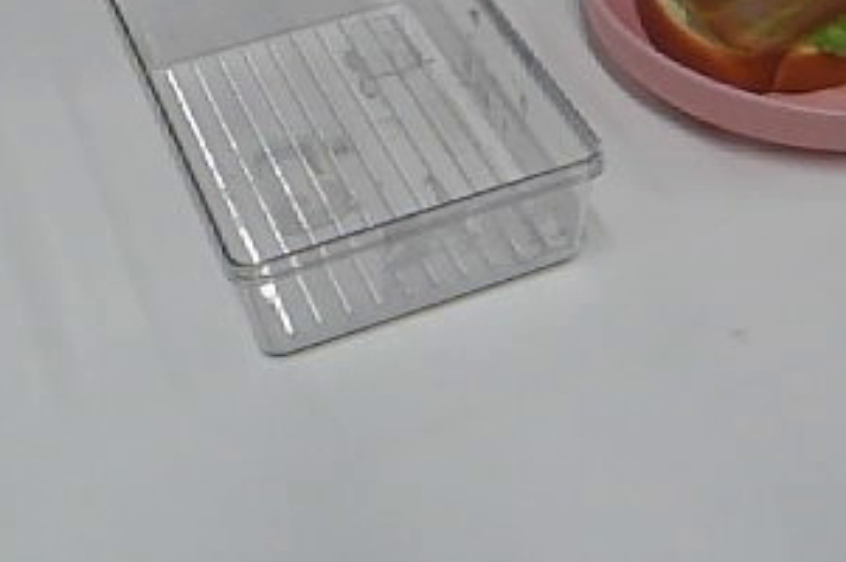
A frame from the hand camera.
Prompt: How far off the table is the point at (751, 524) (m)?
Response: 0.000 meters

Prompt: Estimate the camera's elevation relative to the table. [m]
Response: 0.359 meters

